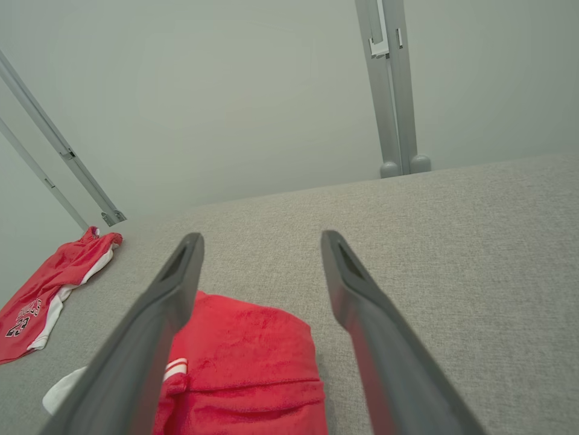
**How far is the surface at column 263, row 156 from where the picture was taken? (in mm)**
789 mm

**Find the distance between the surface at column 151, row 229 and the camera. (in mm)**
537 mm

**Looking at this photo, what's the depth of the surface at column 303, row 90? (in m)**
0.664 m

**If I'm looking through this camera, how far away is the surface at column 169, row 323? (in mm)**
75 mm

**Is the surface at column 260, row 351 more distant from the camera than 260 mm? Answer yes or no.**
no

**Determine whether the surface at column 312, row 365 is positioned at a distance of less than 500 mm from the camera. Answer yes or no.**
yes

